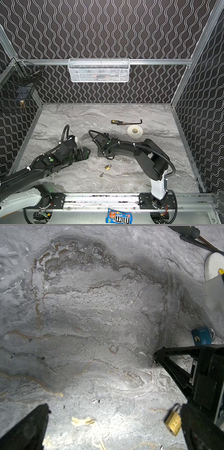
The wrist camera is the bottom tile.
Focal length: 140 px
1. If the gripper were to line up with the blue padlock located at (200, 338), would it shift left or right?
right
2. How far past the fingertips, in the pointing direction, is the blue padlock located at (200, 338)? Answer in centimeters.
17.1
